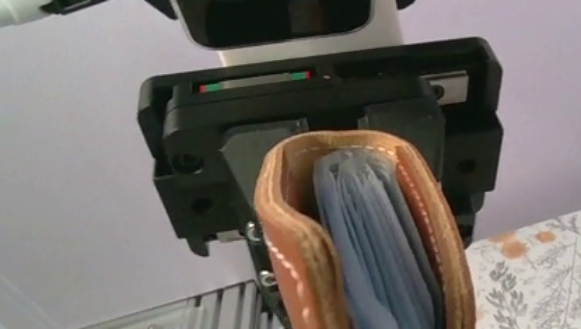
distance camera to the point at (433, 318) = 7 centimetres.
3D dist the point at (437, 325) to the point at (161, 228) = 68 centimetres.
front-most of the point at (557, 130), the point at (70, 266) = The point at (557, 130).
